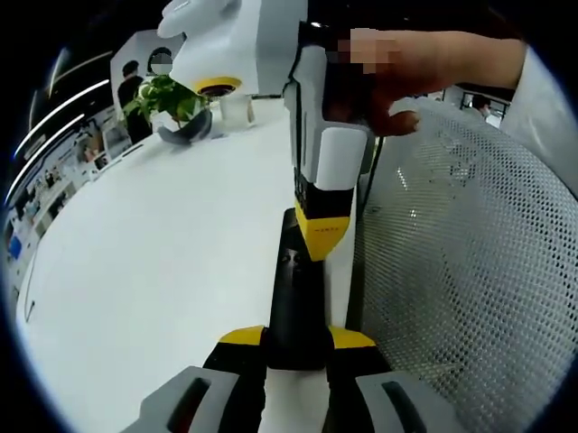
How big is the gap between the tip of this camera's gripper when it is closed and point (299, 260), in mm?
36

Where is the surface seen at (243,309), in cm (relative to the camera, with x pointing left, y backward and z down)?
(4.3, -13.5, 6.1)

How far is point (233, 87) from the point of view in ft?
0.240

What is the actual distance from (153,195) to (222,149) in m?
0.190

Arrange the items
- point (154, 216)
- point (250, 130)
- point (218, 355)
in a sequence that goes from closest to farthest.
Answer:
point (218, 355)
point (154, 216)
point (250, 130)

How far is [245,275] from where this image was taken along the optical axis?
0.158 meters

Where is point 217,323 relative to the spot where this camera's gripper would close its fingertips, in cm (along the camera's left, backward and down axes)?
(6.1, -0.2, 2.1)

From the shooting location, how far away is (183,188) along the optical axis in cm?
26.9

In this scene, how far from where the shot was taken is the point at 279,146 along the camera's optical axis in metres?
0.370

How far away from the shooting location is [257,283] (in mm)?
152

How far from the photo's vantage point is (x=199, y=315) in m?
0.130

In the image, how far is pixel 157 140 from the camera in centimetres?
58.7

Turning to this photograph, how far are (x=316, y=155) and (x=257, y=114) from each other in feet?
2.533

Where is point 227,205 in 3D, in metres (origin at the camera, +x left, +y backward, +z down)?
(0.092, -0.231, -0.033)

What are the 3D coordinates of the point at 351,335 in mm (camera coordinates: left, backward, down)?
(-28, -90, 56)

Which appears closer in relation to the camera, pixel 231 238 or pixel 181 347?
pixel 181 347

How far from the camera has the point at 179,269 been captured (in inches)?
6.32

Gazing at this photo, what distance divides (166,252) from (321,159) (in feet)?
0.640

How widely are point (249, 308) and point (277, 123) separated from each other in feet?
1.847

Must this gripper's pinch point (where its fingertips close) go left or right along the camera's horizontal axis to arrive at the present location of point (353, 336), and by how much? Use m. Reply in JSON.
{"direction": "right", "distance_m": 0.032}

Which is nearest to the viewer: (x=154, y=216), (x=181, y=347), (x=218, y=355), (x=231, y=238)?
(x=218, y=355)

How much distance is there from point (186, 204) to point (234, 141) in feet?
0.849

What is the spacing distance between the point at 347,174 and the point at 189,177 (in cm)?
31.7

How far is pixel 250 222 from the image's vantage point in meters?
0.206

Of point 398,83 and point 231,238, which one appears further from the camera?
point 231,238

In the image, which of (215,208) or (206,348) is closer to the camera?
(206,348)

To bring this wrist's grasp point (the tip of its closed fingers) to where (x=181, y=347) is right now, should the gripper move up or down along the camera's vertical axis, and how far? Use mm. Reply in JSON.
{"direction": "down", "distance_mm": 40}
